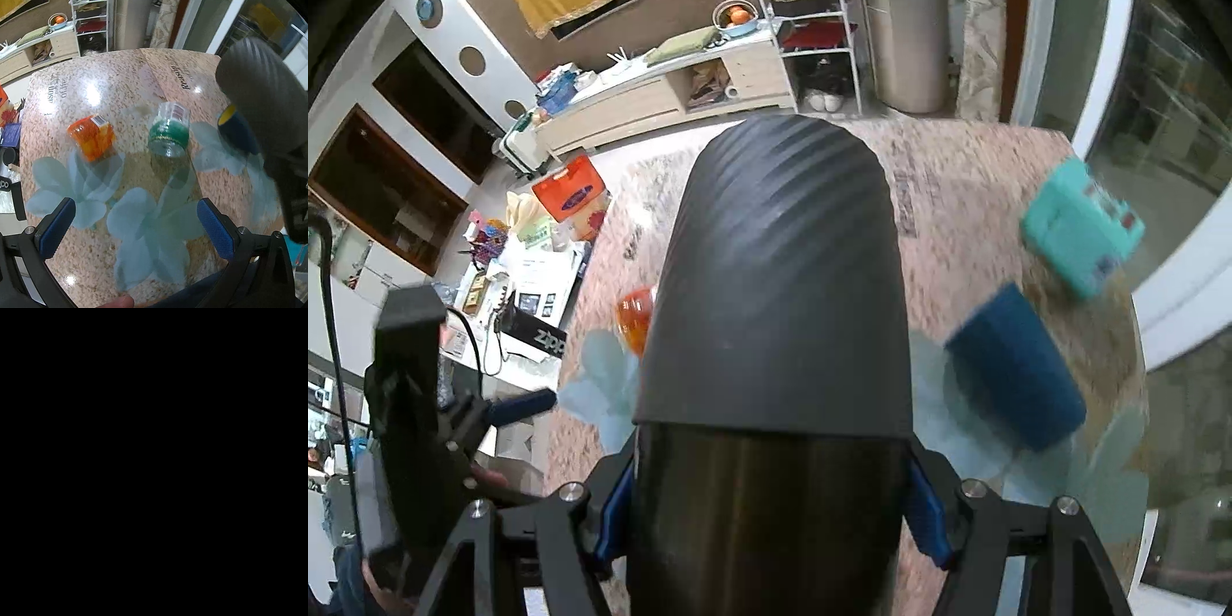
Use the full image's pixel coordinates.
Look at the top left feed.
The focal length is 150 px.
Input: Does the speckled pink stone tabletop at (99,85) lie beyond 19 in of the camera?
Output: no
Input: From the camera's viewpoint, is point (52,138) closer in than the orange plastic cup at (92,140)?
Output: no
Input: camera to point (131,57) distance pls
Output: It's about 0.327 m away.
